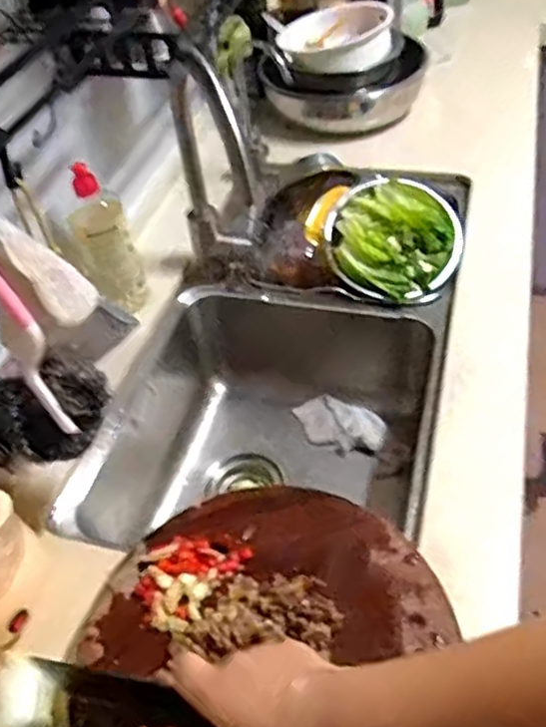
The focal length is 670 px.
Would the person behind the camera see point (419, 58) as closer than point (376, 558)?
No

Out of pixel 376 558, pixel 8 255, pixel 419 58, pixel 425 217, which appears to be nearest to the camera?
pixel 8 255

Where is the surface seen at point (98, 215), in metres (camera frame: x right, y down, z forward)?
(-0.217, -0.183, 0.827)

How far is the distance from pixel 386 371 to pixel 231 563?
16.95 inches

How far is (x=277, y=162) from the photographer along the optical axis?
1.138 m

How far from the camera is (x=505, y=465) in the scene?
739mm

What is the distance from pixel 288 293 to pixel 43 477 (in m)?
0.419

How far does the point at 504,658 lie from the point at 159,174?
92.1 centimetres

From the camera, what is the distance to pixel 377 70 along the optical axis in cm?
118.1

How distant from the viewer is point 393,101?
1.195 meters

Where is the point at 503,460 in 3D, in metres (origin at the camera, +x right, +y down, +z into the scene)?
(0.251, 0.105, 0.743)

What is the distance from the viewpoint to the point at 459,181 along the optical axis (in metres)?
1.075

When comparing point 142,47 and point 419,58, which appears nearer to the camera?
point 142,47

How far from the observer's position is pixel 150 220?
3.738ft

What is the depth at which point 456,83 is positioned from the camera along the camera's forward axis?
1262mm

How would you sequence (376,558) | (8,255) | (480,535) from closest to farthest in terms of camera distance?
(8,255), (376,558), (480,535)

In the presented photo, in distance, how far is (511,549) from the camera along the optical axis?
0.672 m

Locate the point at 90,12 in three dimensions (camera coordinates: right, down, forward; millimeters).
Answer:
(-212, -408, 764)

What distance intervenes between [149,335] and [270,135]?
0.530 m

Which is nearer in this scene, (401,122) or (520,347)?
(520,347)

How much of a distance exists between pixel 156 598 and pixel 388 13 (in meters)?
1.054

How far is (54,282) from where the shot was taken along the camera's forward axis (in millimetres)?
573

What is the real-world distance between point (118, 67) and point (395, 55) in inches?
22.56
